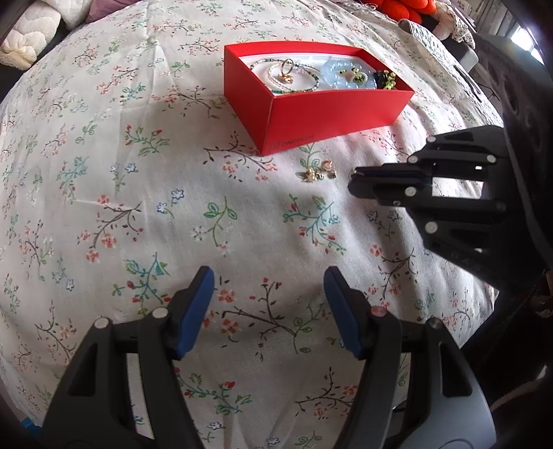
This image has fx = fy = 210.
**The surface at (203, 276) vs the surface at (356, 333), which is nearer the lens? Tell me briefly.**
Should be the surface at (356, 333).

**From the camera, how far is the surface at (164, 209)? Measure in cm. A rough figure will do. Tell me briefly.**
14cm, roughly.

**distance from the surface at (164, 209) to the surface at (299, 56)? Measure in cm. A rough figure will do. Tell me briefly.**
Around 19cm.

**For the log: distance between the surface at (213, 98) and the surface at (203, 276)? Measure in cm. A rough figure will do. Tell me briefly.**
Around 17cm, point to point.

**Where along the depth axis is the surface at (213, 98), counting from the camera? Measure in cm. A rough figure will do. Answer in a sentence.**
It's 18cm away.

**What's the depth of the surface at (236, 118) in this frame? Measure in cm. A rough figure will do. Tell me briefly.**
Somewhere near 18cm.

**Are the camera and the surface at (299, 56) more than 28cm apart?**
no

